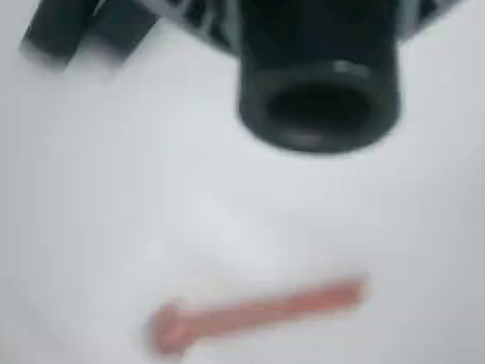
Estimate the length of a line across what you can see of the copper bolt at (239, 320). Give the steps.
Real size ≈ 13.4 cm
Edge pixels: (153, 332), (356, 305)
Size in the image = √((356 - 153)² + (332 - 305)²) = 205 px
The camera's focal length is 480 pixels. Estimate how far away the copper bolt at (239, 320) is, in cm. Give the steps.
Depth = focal length · real size / size in the image = 480 · 13.4 / 205 = 31.4 cm
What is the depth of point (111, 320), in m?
0.318
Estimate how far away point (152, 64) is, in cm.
34.3
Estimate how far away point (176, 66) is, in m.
0.341
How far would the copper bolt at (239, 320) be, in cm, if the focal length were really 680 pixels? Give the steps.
Depth = focal length · real size / size in the image = 680 · 13.4 / 205 = 44.4 cm
